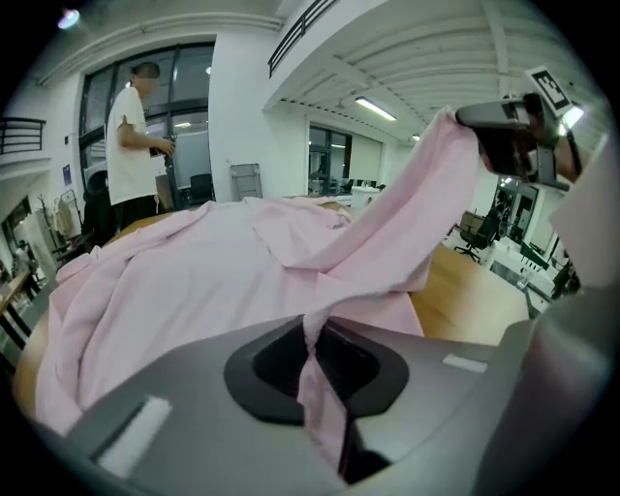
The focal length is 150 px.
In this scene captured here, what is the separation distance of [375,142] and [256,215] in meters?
6.397

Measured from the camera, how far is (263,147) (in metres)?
2.976

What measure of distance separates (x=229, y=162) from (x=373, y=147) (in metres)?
5.079

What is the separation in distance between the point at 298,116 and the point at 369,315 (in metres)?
4.394

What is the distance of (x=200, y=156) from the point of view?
261.9 centimetres

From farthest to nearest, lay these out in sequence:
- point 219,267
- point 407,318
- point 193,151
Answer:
1. point 193,151
2. point 219,267
3. point 407,318

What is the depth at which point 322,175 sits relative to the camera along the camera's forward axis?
4.381 meters

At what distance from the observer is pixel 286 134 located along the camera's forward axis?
306.7 cm

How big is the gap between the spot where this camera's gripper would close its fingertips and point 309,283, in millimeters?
70

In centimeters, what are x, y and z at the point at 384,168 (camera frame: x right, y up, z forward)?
(308.4, 316.4, 517.1)

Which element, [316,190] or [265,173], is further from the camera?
[316,190]

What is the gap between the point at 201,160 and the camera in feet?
8.785

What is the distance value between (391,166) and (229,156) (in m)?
6.116

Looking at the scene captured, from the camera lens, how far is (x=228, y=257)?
0.722ft

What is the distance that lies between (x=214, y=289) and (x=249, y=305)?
56 millimetres

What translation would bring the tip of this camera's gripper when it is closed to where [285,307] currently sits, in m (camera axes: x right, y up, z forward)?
(-0.032, -0.013, 0.037)

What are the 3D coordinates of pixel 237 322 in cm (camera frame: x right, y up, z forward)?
(-7.0, -7.6, 12.7)

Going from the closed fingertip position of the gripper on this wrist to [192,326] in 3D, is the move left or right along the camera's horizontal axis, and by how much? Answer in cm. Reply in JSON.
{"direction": "left", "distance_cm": 12.4}

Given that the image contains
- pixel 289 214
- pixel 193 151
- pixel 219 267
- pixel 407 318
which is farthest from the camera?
pixel 193 151

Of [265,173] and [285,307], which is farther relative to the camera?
[265,173]

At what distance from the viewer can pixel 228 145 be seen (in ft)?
8.519

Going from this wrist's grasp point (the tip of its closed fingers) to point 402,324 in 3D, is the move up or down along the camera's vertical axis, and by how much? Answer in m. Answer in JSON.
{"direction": "down", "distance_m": 0.030}

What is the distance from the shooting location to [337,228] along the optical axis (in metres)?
0.344

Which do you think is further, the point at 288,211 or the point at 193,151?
the point at 193,151

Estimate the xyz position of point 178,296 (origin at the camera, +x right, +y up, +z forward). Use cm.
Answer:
(-16.1, -6.4, 14.1)

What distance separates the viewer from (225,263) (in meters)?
0.207

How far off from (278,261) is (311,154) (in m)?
4.639
